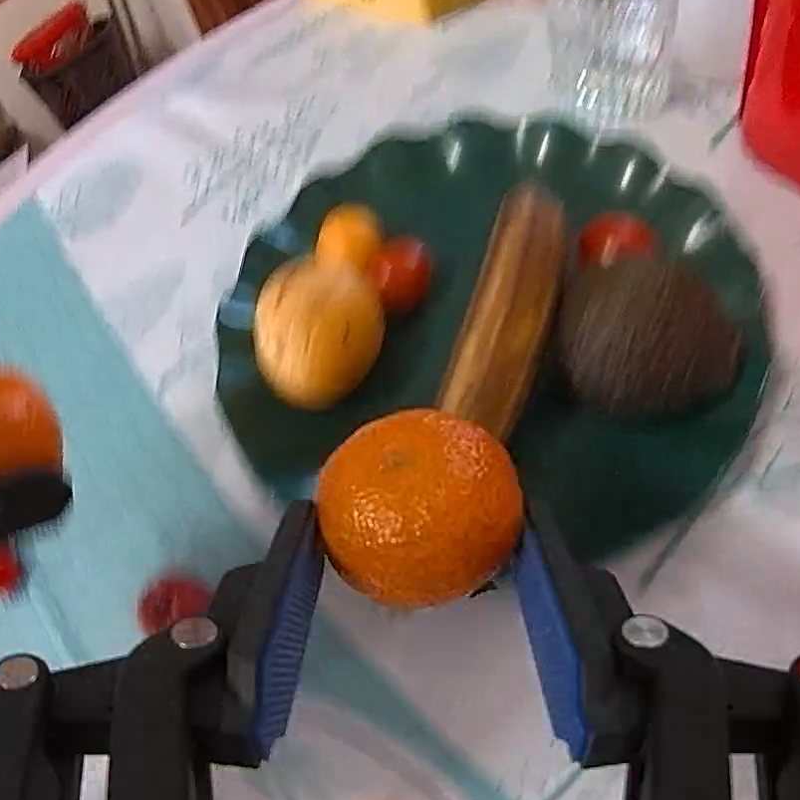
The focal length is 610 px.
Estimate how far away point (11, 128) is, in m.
1.276
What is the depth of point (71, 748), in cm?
6.2
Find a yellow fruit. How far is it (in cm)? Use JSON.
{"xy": [317, 316], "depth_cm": 22.9}
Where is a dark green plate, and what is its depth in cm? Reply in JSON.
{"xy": [611, 478], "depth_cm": 21.7}
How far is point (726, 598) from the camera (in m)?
0.194
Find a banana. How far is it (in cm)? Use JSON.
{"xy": [505, 325], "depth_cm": 21.2}
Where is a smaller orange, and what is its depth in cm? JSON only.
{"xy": [416, 500], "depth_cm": 10.5}
